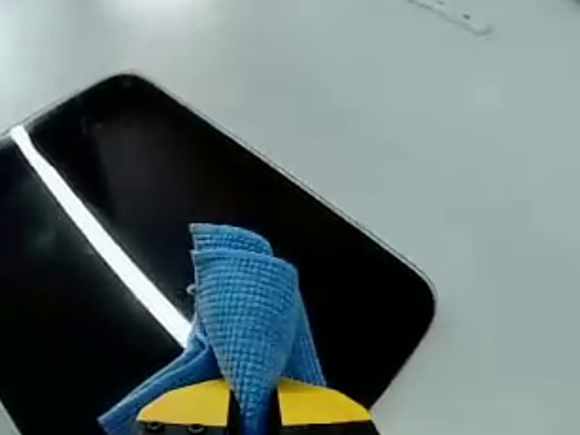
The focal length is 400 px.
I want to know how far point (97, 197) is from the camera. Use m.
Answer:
0.168 meters
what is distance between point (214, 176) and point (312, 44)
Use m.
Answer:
0.157 meters
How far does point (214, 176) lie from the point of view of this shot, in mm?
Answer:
184 millimeters
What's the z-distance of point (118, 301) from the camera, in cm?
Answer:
14.0 centimeters
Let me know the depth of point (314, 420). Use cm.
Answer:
8.2 centimeters
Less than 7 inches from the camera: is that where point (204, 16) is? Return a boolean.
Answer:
False
